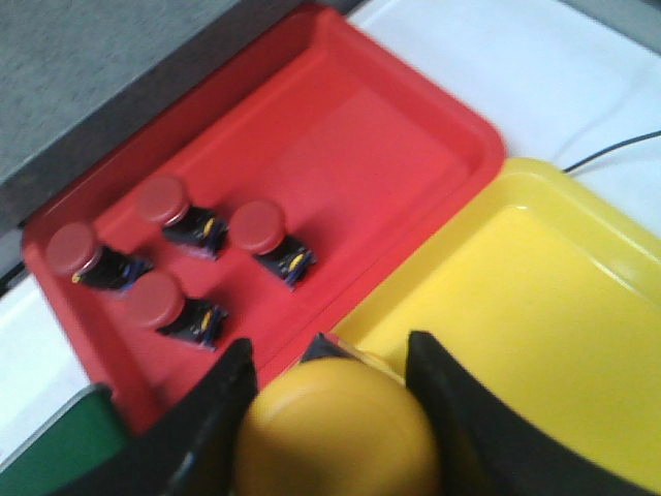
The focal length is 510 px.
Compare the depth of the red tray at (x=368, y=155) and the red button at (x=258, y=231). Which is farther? The red tray
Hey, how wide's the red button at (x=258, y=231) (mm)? 36 millimeters
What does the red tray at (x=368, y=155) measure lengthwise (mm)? 328 millimeters
